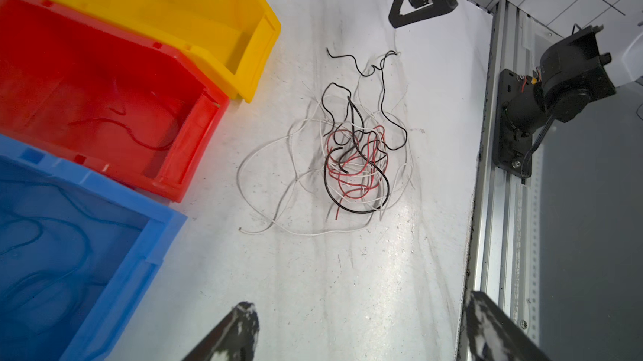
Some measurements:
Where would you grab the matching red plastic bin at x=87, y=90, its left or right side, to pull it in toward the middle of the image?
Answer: right
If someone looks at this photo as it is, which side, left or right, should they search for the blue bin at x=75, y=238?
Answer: left
